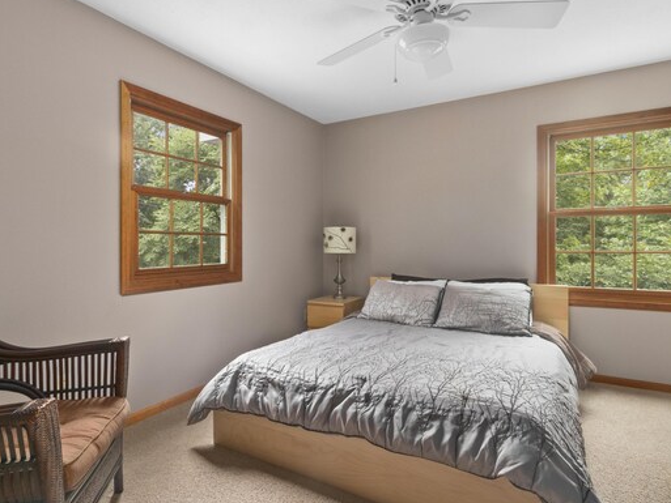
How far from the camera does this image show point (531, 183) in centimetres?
357

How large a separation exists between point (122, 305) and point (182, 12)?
1.90 metres

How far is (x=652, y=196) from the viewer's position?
3246 mm

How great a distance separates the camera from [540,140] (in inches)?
139

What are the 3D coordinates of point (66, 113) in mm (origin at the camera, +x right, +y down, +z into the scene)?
(-1573, -808, 2284)

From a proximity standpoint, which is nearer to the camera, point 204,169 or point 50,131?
point 50,131

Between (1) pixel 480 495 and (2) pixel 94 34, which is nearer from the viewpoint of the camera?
(1) pixel 480 495

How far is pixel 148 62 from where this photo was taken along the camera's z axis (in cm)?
274

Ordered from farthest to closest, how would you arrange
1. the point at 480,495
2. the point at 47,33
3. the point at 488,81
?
the point at 488,81 > the point at 47,33 > the point at 480,495

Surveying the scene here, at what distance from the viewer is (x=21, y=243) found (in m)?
2.08

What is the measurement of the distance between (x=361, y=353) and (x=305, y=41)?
85.3 inches

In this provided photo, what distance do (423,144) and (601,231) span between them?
1814mm

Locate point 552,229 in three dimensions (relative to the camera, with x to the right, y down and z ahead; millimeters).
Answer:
(1972, -200, 3549)

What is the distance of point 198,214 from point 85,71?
1.21 metres

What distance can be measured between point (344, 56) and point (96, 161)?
5.47 feet

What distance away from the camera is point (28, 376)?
5.76 ft

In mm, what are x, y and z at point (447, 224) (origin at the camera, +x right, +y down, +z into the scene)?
(1134, -275, 3935)

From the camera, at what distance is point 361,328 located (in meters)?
2.93

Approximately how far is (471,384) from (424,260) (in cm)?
237

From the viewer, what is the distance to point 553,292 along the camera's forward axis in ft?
10.9

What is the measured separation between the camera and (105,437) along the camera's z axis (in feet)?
4.94

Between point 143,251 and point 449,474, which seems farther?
point 143,251

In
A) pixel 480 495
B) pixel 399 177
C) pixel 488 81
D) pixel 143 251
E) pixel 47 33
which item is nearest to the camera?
pixel 480 495
